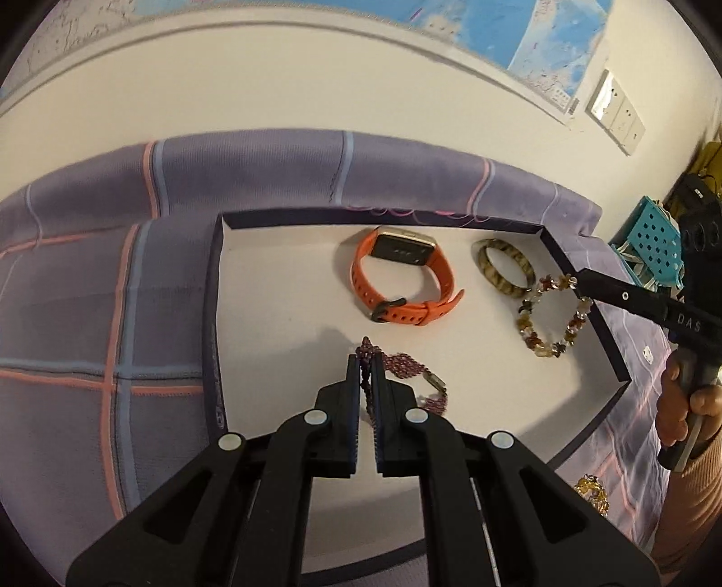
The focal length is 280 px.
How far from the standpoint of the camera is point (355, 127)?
0.719ft

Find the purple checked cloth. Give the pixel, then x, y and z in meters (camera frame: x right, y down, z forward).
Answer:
(280, 176), at (-0.068, -0.096, 0.209)

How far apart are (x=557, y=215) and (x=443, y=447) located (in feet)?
1.540

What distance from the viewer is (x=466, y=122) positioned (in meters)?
0.238

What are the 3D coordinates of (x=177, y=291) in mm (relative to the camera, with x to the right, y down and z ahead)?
(-108, 0, 136)

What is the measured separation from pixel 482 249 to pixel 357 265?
0.120 metres

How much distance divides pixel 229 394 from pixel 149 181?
0.604ft

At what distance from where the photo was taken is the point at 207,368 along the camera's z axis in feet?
0.313

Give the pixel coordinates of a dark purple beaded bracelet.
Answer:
(406, 366)

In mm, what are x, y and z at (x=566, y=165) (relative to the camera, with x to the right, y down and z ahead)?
(322, -201, 317)

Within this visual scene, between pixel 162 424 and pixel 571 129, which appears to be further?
pixel 571 129

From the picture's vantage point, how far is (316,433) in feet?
0.236

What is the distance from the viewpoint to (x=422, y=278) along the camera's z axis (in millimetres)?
188

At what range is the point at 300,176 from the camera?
0.216 meters

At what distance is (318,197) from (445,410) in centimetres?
19.8

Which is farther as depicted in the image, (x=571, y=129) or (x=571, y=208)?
(x=571, y=208)

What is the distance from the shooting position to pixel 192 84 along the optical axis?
0.452 feet

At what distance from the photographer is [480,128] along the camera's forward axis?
24.7 cm

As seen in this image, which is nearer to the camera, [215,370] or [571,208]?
[215,370]
